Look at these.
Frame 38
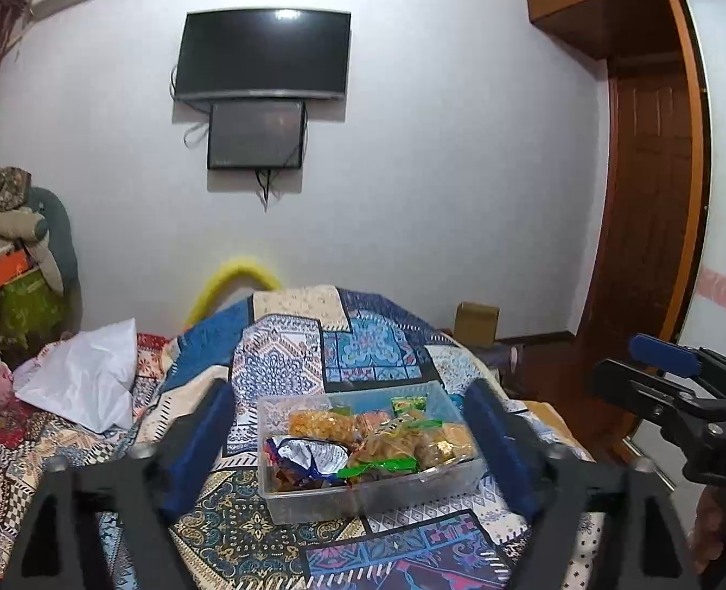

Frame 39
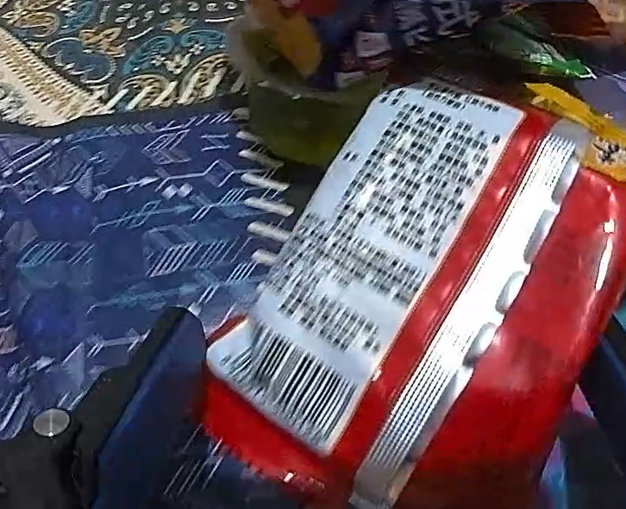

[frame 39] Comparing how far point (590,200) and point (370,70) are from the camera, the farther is point (370,70).
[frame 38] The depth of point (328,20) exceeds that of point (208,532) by 77.5 cm.
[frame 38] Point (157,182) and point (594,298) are 258.6 cm apart.
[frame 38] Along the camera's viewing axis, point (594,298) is 185.1 cm out.
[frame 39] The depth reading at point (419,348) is 9.7 cm.
